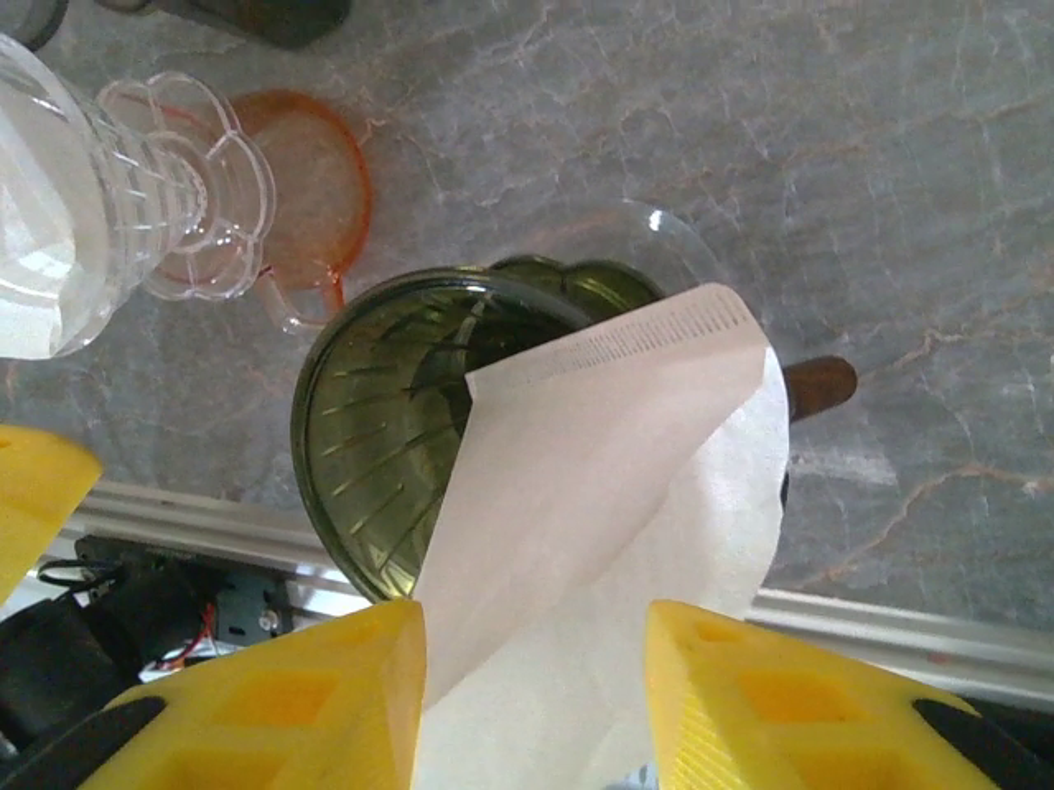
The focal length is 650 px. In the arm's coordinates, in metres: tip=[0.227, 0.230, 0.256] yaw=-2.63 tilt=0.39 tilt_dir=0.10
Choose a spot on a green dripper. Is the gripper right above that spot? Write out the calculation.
Green dripper: pixel (371, 430)
Spot straight below the gripper: (597, 523)
Error right in the picture ≈ -0.077 m
Error up in the picture ≈ -0.004 m
Picture right, in the arm's axes = (cos(yaw), sin(yaw)) = (cos(-2.63), sin(-2.63)) = (-0.872, -0.490)
Picture up, in the arm's axes = (-sin(yaw), cos(yaw)) = (0.490, -0.872)
Move = error right · picture right + error up · picture up = -0.077 · (-0.872, -0.490) + (-0.004) · (0.490, -0.872) = (0.065, 0.041) m
Target = tip + move = (0.227, 0.230) + (0.065, 0.041) = (0.292, 0.271) m
Distance to move = √(0.065² + 0.041²) = 0.077 m
Lined up (within 0.02 m)? 0.077 ≥ 0.02, so no
